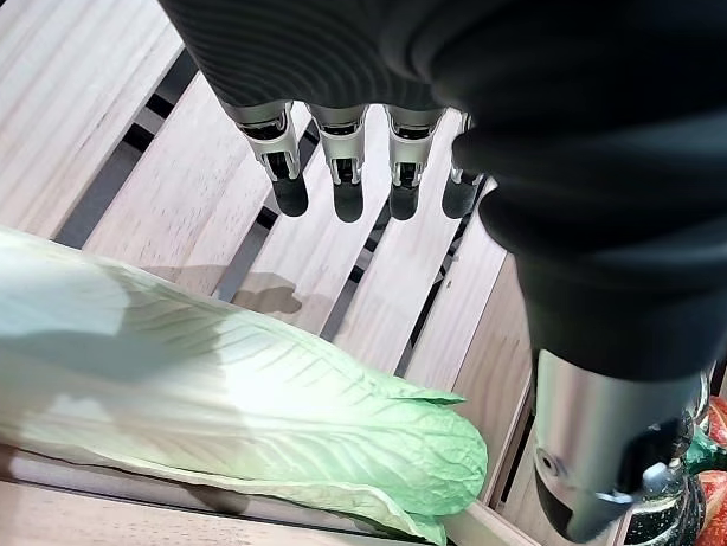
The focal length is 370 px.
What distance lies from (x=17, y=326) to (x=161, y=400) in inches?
1.69

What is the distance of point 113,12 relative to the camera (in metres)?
0.184

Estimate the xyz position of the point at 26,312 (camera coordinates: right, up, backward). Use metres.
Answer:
(-0.095, -0.011, -0.108)

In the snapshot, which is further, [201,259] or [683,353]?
[201,259]

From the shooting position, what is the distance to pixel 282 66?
8.3 centimetres

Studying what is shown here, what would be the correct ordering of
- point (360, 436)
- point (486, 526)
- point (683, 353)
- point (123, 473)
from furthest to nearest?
1. point (486, 526)
2. point (360, 436)
3. point (123, 473)
4. point (683, 353)

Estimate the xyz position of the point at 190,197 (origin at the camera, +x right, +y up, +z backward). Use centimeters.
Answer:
(-9.3, 4.0, -20.5)

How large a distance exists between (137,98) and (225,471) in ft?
0.584

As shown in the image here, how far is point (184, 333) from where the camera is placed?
13.3 cm

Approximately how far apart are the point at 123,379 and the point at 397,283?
18.9 centimetres

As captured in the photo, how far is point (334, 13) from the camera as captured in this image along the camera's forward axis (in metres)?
0.066

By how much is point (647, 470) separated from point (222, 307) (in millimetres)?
145

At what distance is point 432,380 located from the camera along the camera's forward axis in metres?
0.299

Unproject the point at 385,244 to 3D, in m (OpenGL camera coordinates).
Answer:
(0.015, 0.020, -0.267)

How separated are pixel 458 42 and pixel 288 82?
5.0 cm

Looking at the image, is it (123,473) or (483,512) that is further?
(483,512)

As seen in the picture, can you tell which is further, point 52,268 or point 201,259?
point 201,259

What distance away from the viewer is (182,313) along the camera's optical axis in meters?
0.137

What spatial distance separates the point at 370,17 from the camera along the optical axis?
6.0 centimetres

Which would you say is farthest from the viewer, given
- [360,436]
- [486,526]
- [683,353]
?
[486,526]

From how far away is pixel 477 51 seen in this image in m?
0.048

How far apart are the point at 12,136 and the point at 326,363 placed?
0.543 feet

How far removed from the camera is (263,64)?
0.273 feet
